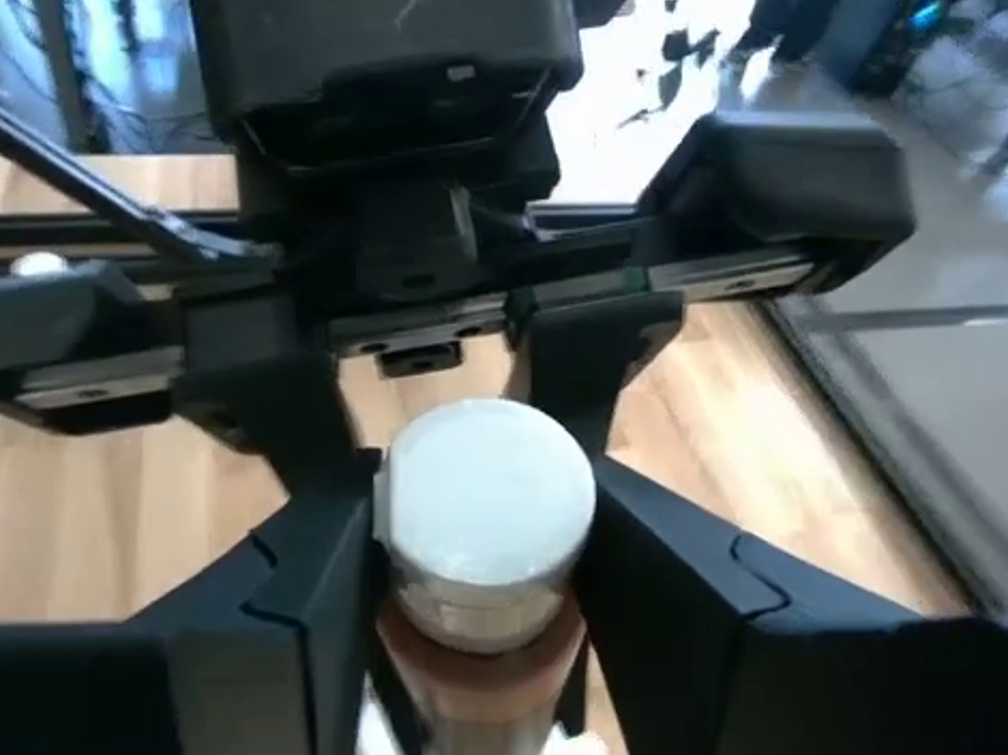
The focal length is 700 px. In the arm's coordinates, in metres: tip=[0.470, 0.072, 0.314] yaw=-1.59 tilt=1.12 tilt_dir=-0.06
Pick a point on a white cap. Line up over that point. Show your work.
White cap: pixel (483, 479)
Going straight down, the gripper lands at: (489, 482)
Offset right in the picture ≈ -0.004 m
Offset up in the picture ≈ -0.012 m
Picture right, in the arm's axes = (cos(yaw), sin(yaw)) = (cos(-1.59), sin(-1.59)) = (-0.019, -1.000)
Picture up, in the arm's axes = (-sin(yaw), cos(yaw)) = (1.000, -0.019)
Move = offset right * picture right + offset up * picture up = -0.004 * (-0.019, -1.000) + (-0.012) * (1.000, -0.019) = (-0.012, 0.004) m
Target = tip + move = (0.470, 0.072) + (-0.012, 0.004) = (0.458, 0.076) m
Length of the move = sqrt((-0.012)^2 + 0.004^2) = 0.013 m
Lined up already (within 0.02 m)? 0.013 < 0.02, so yes
